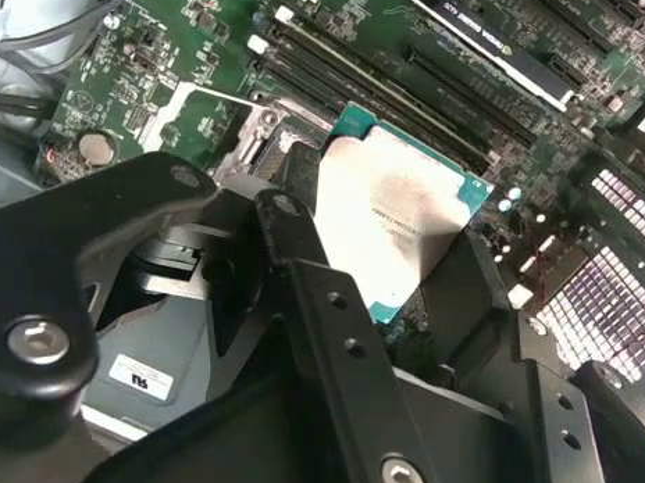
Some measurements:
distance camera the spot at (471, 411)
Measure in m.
around 0.088 m
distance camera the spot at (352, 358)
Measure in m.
around 0.076 m
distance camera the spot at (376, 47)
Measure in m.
around 0.306 m
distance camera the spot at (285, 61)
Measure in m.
around 0.307 m
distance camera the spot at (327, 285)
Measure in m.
around 0.089 m
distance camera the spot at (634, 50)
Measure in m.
around 0.299 m
